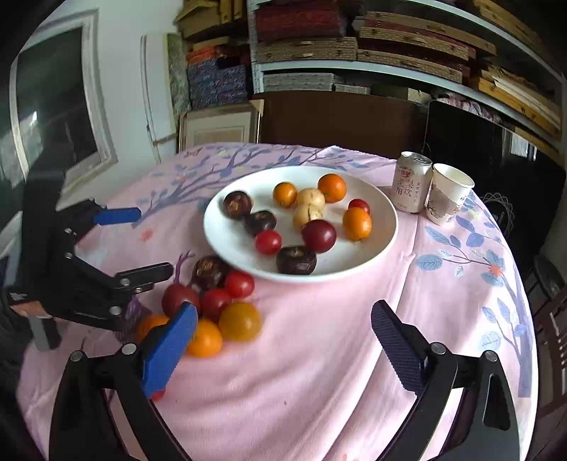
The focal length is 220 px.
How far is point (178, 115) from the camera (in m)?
1.27
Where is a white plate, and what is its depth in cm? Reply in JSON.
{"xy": [383, 245], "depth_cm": 22.5}
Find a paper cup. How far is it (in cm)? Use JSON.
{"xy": [448, 199], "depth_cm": 25.1}
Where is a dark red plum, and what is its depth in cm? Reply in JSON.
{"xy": [318, 236], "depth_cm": 23.3}
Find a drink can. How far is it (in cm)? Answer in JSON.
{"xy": [411, 186], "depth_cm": 28.8}
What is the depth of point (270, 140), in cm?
115.1
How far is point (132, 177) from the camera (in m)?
1.14
